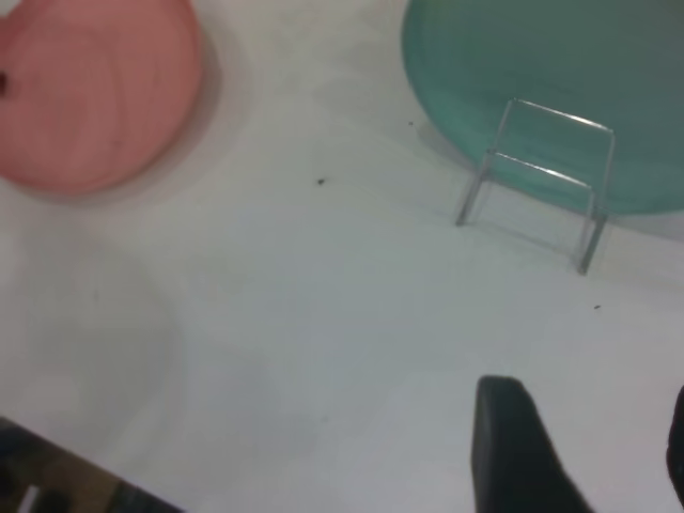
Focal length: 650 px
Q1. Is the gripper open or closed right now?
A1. The gripper is open.

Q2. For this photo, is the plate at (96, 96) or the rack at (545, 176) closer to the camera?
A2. the rack

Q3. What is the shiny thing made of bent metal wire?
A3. A small wire rack or stand

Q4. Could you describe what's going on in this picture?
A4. A pale, slightly marked surface is seen from above, with a pinkish-red round dish at the upper left and a larger green round piece at the upper right. A small metal wire stand is in front of the green piece. Dark gripper fingers reach in from the bottom right, and a dark brown area shows at the lower left corner.

